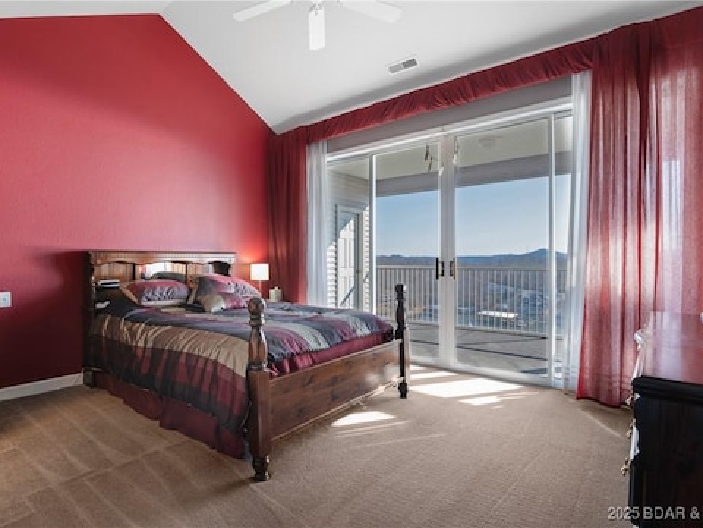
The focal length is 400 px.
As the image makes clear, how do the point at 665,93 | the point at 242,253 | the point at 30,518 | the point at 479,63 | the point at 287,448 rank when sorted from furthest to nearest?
the point at 242,253, the point at 479,63, the point at 665,93, the point at 287,448, the point at 30,518

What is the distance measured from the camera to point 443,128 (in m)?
4.13

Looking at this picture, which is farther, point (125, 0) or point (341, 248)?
point (341, 248)

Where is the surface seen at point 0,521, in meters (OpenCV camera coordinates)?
(-1.50, 1.10, 1.59)

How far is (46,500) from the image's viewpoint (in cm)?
175

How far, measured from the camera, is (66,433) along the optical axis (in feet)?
8.00

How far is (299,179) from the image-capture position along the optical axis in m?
5.06

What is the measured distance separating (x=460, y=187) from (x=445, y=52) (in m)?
1.24

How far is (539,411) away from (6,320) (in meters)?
4.17

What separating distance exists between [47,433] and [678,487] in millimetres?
3106

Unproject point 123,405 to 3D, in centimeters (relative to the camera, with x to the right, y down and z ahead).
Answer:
(-176, 109, 296)

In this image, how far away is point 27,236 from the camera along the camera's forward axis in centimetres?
309

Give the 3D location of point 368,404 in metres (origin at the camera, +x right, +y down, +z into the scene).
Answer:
(0.12, 1.07, 3.11)

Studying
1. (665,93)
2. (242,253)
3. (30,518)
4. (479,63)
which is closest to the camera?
(30,518)

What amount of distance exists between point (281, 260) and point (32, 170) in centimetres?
283

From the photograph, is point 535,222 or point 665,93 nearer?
point 665,93

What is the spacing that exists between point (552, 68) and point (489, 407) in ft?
8.95

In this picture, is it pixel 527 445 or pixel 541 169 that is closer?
pixel 527 445

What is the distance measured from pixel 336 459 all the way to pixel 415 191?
327 cm

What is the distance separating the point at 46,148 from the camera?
3204 millimetres

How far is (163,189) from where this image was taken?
406 cm

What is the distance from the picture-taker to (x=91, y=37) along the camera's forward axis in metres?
3.47

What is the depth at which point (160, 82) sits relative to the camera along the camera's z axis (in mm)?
4034
